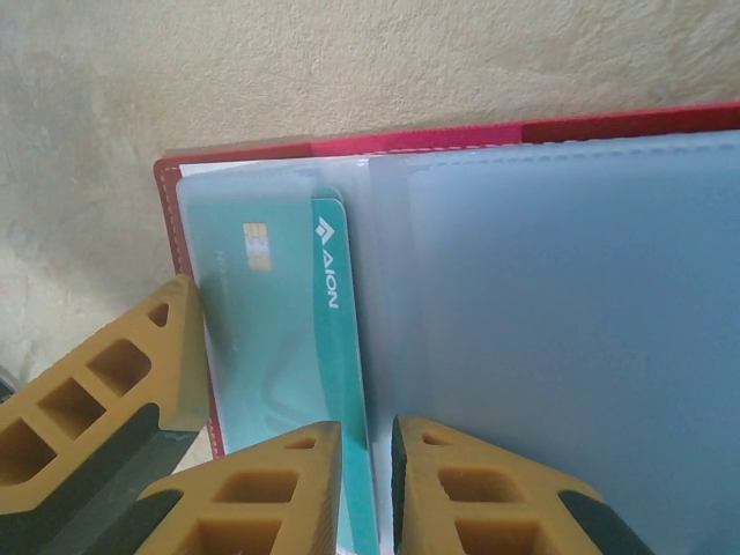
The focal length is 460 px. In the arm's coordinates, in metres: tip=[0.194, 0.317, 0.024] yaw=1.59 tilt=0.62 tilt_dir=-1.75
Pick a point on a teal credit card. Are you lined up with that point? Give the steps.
Teal credit card: at (272, 335)
Where the gripper would land if it went straight down: (385, 425)
Error right in the picture ≈ -0.032 m
Error up in the picture ≈ 0.013 m
Picture right, in the arm's axes = (cos(yaw), sin(yaw)) = (cos(1.59), sin(1.59)) = (-0.019, 1.000)
Picture up, in the arm's axes = (-sin(yaw), cos(yaw)) = (-1.000, -0.019)
Move = error right · picture right + error up · picture up = -0.032 · (-0.019, 1.000) + 0.013 · (-1.000, -0.019) = (-0.012, -0.032) m
Target = tip + move = (0.194, 0.317) + (-0.012, -0.032) = (0.182, 0.285) m
Length of the move = √((-0.012)² + (-0.032)²) = 0.034 m
Lined up (within 0.02 m)? 0.034 ≥ 0.02, so no
